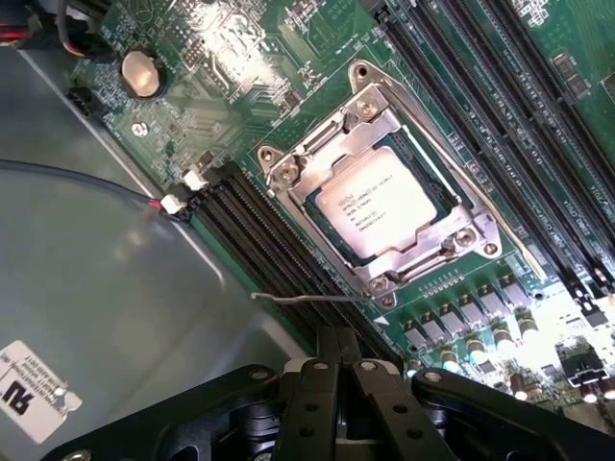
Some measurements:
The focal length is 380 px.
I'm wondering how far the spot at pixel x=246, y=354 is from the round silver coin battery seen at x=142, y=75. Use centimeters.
That's roughly 14.8 centimeters.
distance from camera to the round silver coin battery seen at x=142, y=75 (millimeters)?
I'd estimate 178 millimeters.
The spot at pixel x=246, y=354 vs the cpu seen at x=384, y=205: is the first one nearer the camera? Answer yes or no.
no
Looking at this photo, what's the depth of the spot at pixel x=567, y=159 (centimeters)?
I'd say 14.3 centimeters.
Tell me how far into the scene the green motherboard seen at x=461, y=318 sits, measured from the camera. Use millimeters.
185 millimeters or so.
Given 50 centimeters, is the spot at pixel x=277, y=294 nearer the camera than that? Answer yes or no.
yes
